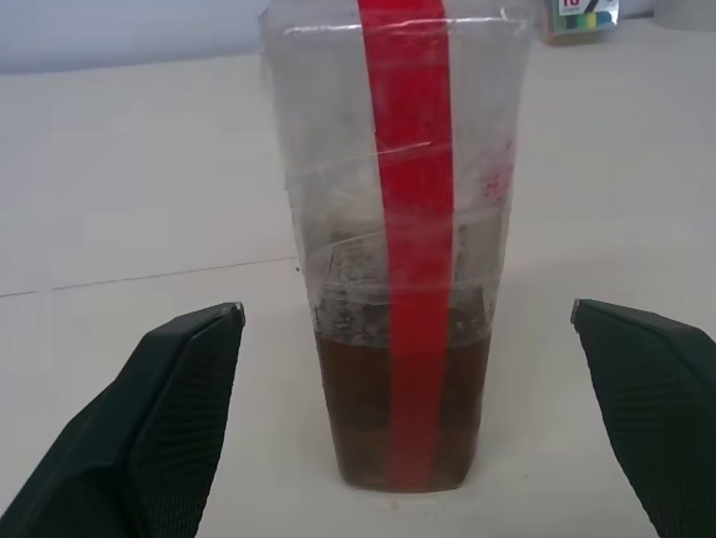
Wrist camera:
Is the bottle at pixel (401, 221) nearer the camera than the surface at (60, 299), or is it the reverse? Not visible? Then just say "not visible". Going with the bottle at pixel (401, 221).
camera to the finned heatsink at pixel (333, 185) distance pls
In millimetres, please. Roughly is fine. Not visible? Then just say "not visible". not visible
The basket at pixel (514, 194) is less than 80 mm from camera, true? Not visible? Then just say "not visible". not visible
Work out how far the surface at (473, 161) is from the camera's viewpoint. In millimetres, please. Roughly is fine. Roughly 95 mm.
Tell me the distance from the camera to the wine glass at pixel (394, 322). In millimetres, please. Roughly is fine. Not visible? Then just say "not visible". not visible
